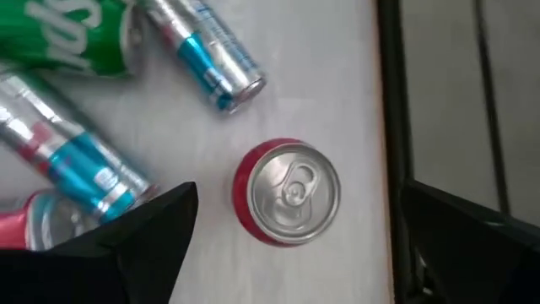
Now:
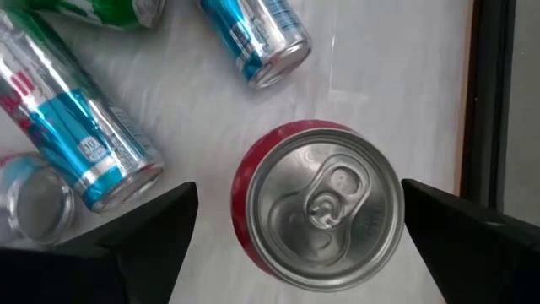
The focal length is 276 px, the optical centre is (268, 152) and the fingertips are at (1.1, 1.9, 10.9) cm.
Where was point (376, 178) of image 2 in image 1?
[322, 170]
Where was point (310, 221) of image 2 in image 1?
[287, 202]
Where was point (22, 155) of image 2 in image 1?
[42, 192]
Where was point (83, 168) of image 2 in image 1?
[99, 196]
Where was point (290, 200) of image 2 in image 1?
[273, 191]
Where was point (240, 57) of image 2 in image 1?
[213, 94]
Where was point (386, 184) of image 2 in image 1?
[329, 172]
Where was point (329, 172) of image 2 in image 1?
[294, 171]
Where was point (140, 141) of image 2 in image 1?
[141, 168]
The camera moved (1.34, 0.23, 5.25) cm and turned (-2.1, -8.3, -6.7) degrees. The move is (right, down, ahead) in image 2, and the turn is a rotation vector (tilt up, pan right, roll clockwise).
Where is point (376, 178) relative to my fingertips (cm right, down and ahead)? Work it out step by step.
In image 1: (322, 170)
Lens distortion: small
Without the rotation = (322, 170) rotated by (2.1, 8.3, 6.7) degrees = (363, 169)
Shift in x = 363 - 376 = -13 px
Pixels from centre = 363 - 268 = 95 px
Depth = (focal length × move right - pixels from centre × move ahead) / shift = (276 × 1.34 - 95 × 5.25) / (-13) = (369.84 - 498.75) / (-13) = -128.91 / (-13) = 9.9 cm
Right of the camera = (x - centre x) × depth / focal length = (376 - 268) × 9.9 / 276 = 3.9 cm
Down from the camera = (y - centre y) × depth / focal length = (178 - 152) × 9.9 / 276 = 0.9 cm
Offset = (right, down, depth) - fingertips = (3.9, 0.9, 9.9) - (1.1, 1.9, 10.9) = (2.8, -1.0, -1.0) cm
Would the fingertips close on that exact spot? maybe
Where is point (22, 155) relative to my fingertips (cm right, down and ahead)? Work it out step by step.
In image 1: (42, 192)
Lens distortion: small
Without the rotation = (42, 192) rotated by (2.1, 8.3, 6.7) degrees = (100, 157)
Shift in x = 100 - 22 = 78 px
Pixels from centre = 100 - 268 = -168 px
Depth = (focal length × move right - pixels from centre × move ahead) / shift = (276 × 1.34 - (-168) × 5.25) / 78 = (369.84 - (-882)) / 78 = 1251.84 / 78 = 16.0 cm
Right of the camera ≈ -14.5 cm
Down from the camera ≈ 0.2 cm
Offset = (right, down, depth) - fingertips = (-14.5, 0.2, 16.0) - (1.1, 1.9, 10.9) = (-15.6, -1.7, 5.1) cm
Would the fingertips close on that exact spot? no
